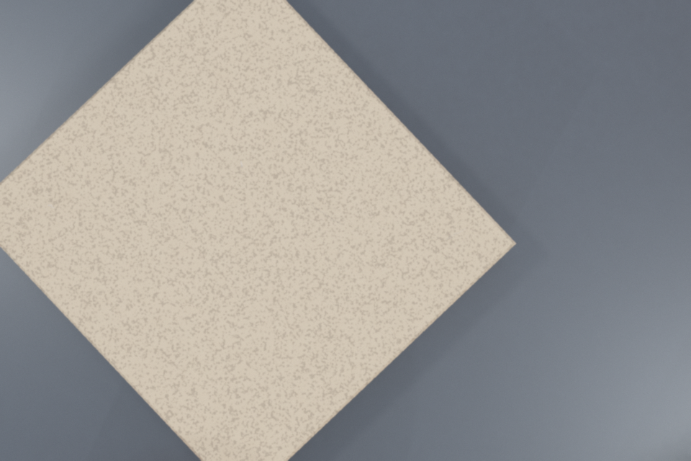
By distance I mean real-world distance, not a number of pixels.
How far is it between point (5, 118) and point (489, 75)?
0.495 feet

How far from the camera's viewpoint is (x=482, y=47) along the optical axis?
0.956 feet

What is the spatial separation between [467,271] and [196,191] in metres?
0.081

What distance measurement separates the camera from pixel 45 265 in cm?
26.8

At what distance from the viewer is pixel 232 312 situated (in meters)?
0.268

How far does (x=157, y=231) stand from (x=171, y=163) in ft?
0.065

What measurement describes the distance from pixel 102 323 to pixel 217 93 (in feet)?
0.241

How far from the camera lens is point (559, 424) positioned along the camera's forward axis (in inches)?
11.40

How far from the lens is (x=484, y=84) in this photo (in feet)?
0.955

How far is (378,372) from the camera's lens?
26.8cm

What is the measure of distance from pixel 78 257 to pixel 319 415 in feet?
0.271

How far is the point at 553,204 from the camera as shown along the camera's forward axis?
0.291 m

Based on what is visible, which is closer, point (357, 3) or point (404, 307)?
point (404, 307)

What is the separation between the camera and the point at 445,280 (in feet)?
0.879

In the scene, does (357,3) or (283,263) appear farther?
(357,3)

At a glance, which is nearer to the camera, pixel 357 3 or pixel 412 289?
pixel 412 289

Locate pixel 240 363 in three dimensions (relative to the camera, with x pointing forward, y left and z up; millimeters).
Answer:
(267, 30, -38)

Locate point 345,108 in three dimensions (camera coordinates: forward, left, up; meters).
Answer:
(0.269, 0.000, 0.035)

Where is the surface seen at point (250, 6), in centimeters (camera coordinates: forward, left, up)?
(26.9, 2.7, 6.4)

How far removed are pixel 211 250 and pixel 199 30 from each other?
0.207 feet

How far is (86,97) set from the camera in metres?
0.291
